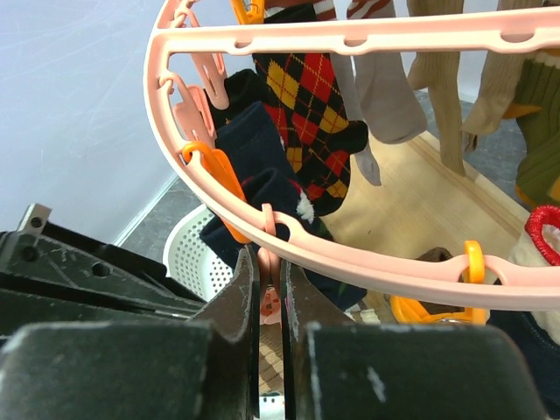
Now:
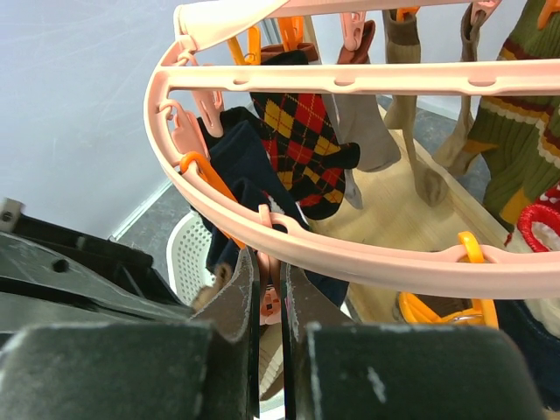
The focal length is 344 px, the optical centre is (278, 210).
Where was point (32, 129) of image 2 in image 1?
[18, 143]
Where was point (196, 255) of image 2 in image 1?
[195, 260]
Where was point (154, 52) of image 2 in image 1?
[139, 56]
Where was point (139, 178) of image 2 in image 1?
[134, 186]
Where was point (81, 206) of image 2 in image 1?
[76, 219]
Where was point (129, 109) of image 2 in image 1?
[117, 116]
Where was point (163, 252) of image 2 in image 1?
[161, 261]
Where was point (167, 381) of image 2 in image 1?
on the gripper
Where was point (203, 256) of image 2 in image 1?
[202, 262]
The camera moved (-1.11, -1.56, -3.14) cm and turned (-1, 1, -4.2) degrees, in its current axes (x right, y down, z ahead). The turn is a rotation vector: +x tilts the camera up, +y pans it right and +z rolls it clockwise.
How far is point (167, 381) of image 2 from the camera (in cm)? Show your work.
Match in image 1: it moves with the camera, so can't triangulate
Estimated depth ≈ 3.1 cm
